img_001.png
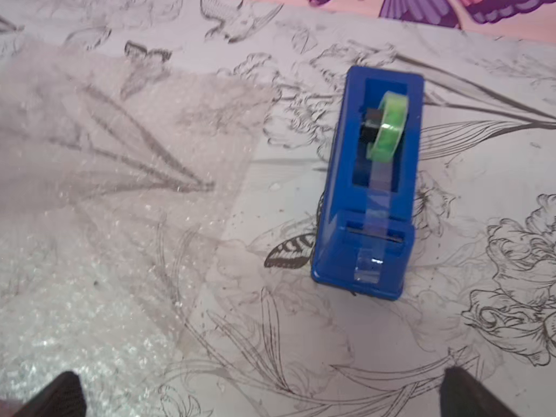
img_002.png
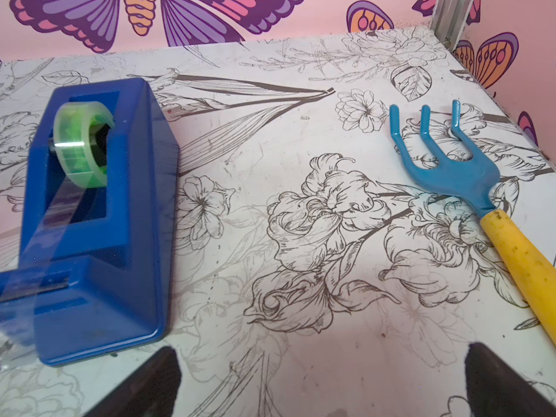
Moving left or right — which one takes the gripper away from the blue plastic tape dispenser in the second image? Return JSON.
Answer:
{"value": "right"}
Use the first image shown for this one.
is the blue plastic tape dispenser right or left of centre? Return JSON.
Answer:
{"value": "right"}
